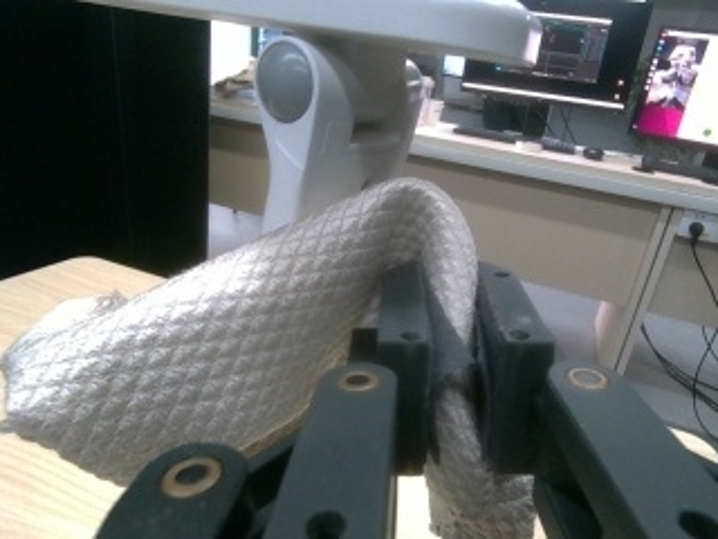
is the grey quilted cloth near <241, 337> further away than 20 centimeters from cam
no
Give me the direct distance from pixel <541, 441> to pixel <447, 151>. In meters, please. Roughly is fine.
It comes to 1.55 meters.
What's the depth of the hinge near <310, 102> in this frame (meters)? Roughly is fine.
Close to 0.09 meters.
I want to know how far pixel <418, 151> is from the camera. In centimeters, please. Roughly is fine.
Looks like 158 centimeters.
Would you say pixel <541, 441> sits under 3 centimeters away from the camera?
no
